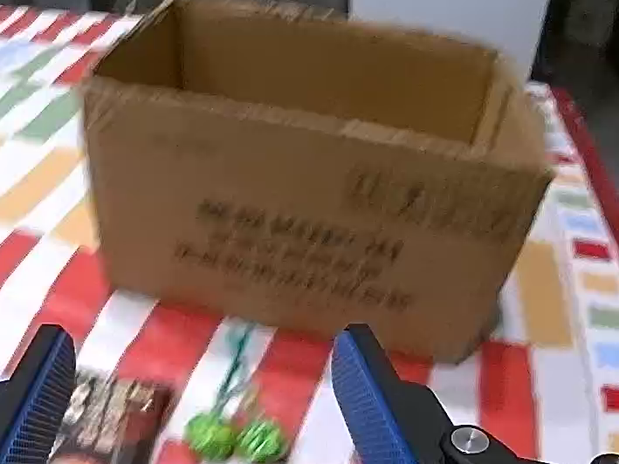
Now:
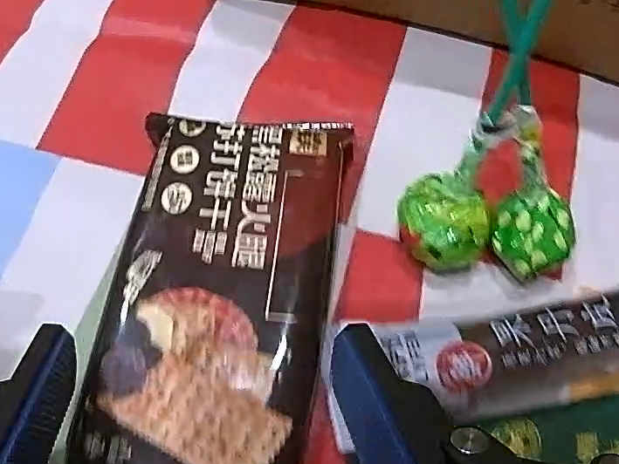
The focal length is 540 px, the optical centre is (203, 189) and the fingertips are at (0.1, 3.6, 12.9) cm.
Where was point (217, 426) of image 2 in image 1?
out of view
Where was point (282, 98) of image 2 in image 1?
[139, 362]
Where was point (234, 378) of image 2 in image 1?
out of view
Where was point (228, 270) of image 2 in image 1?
[92, 453]
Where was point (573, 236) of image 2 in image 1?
[293, 443]
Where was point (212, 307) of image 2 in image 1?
out of view
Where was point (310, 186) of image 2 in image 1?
[139, 416]
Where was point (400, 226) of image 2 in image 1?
[185, 437]
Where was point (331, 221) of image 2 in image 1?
[153, 431]
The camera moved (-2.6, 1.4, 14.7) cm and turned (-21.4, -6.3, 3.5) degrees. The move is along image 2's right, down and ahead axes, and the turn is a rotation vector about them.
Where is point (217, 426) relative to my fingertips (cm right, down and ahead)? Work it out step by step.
Same point in image 1: out of view, so can't triangulate
Estimated depth ≈ 11.1 cm
Right of the camera ≈ 0.3 cm
Down from the camera ≈ 5.2 cm
From the fingertips = (right, down, depth) − fingertips = (0.3, 5.2, 11.1) − (0.1, 3.6, 12.9) = (0.2, 1.6, -1.8) cm
Between the fingers? maybe
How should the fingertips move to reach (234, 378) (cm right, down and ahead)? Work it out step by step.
Same point in image 1: out of view, so can't triangulate
Estimated depth ≈ 11.6 cm
Right of the camera = (x − centre x) × depth ÷ focal length = (234 − 203) × 11.6 ÷ 540 = 0.7 cm
Down from the camera = (y − centre y) × depth ÷ focal length = (378 − 189) × 11.6 ÷ 540 = 4.1 cm
From the fingertips = (right, down, depth) − fingertips = (0.7, 4.1, 11.6) − (0.1, 3.6, 12.9) = (0.6, 0.5, -1.3) cm
Between the fingers? yes
